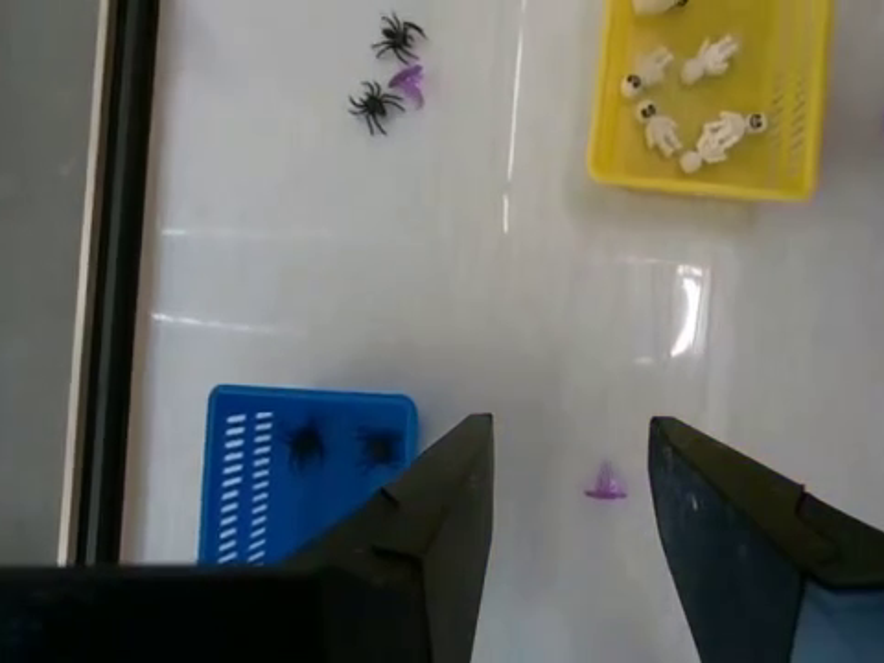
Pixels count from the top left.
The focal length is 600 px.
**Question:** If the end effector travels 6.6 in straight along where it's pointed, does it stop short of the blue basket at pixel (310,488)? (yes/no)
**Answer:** yes

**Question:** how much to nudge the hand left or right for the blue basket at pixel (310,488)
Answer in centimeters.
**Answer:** left 14 cm

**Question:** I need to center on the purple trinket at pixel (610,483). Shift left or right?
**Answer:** right

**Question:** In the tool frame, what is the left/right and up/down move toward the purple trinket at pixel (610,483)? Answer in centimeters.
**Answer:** right 4 cm, down 15 cm

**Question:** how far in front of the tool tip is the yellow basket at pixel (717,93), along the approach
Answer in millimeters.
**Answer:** 281 mm

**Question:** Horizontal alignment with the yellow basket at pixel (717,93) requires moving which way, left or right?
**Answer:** right

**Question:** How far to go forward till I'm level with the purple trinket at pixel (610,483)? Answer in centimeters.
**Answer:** 21 cm

